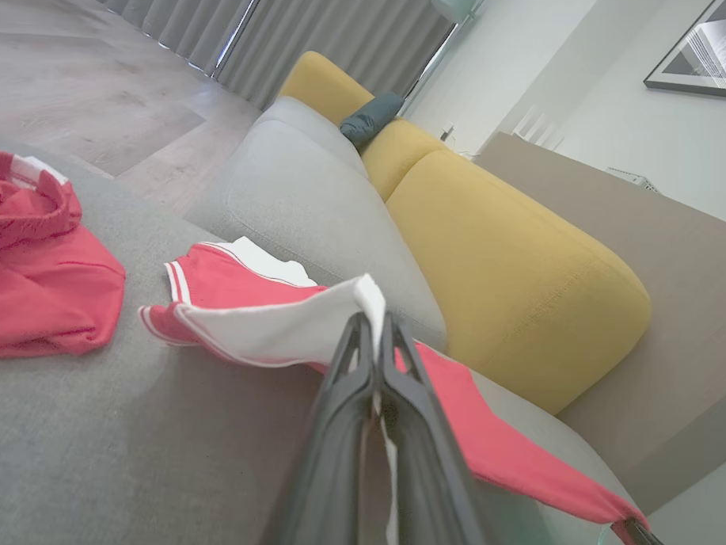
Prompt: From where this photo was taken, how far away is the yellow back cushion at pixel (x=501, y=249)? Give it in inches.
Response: 36.2 inches.

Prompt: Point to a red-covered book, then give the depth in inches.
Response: I can't find the red-covered book in this picture.

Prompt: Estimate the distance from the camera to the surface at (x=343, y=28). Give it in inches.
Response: 133.5 inches.

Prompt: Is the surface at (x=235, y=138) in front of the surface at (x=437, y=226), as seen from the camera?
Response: No.

